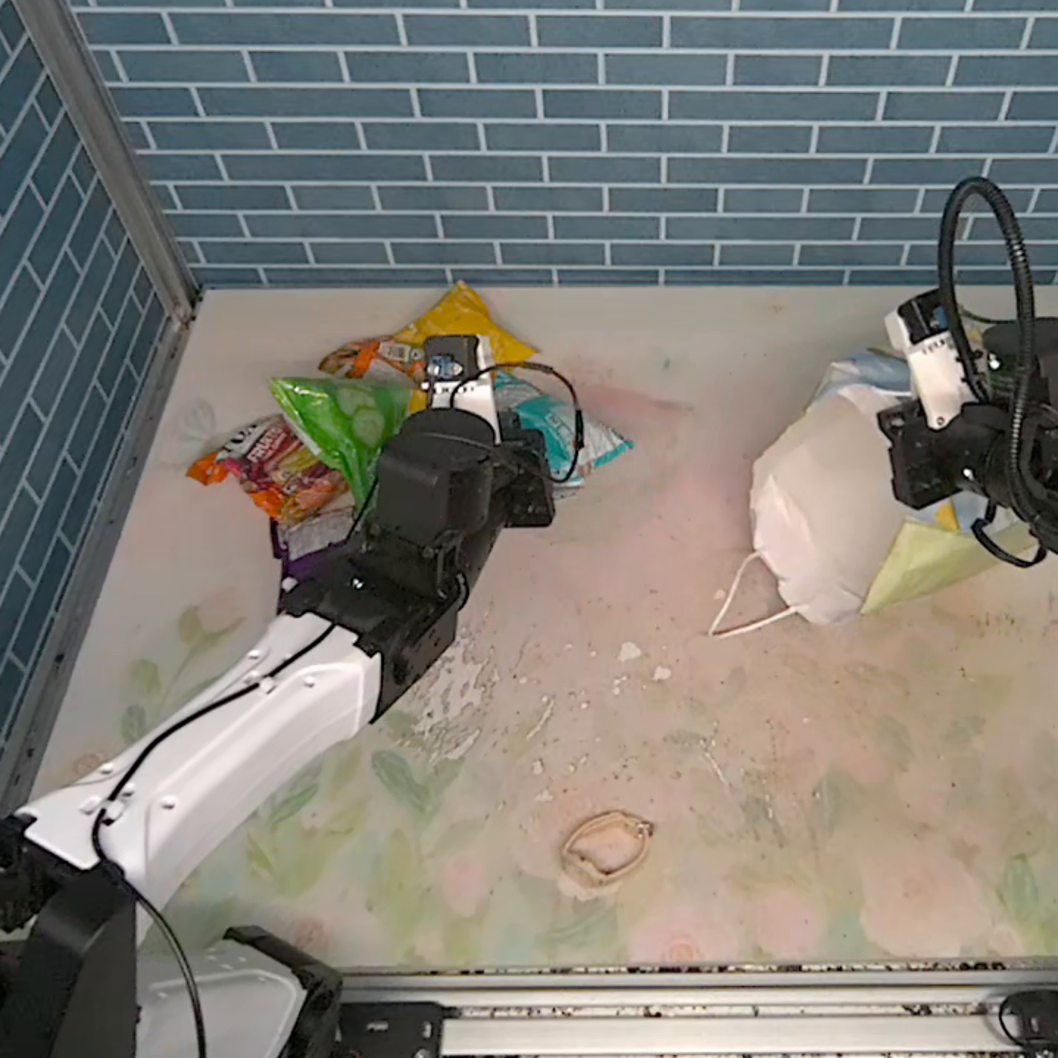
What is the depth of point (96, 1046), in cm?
43.0
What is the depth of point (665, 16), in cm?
101.7
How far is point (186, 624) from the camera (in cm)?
97.8
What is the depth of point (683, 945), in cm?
80.3
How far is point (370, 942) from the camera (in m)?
0.810
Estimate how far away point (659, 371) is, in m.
1.182
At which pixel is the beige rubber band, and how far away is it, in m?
(571, 863), 0.826 m
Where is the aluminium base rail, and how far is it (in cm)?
(539, 1048), 76.8 cm
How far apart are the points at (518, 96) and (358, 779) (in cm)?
65.6
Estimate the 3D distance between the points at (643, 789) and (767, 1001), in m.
0.177
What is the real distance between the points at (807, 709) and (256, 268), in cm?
81.0
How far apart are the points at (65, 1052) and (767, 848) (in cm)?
55.0
